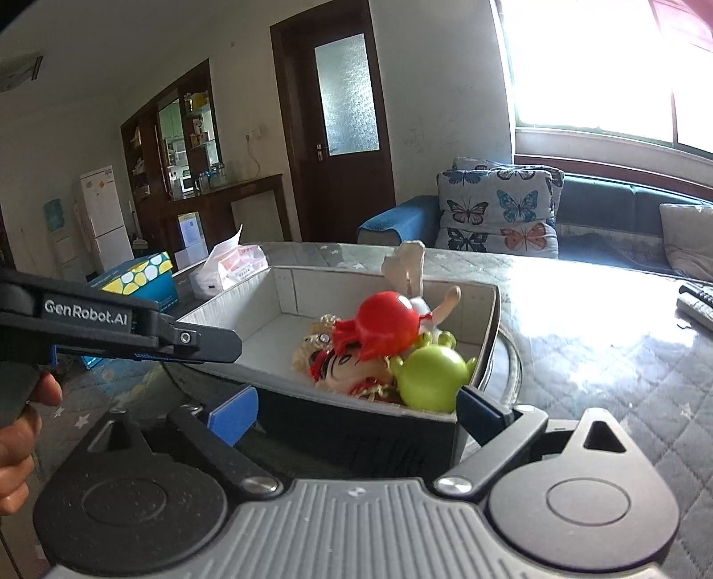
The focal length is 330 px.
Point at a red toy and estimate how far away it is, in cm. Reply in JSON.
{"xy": [384, 324], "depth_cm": 23.4}
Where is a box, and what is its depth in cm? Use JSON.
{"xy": [374, 439], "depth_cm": 18.3}
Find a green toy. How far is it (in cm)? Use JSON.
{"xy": [429, 378], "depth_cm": 20.5}
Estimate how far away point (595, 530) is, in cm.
3.5
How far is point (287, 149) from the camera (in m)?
2.32
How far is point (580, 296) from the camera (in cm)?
38.6
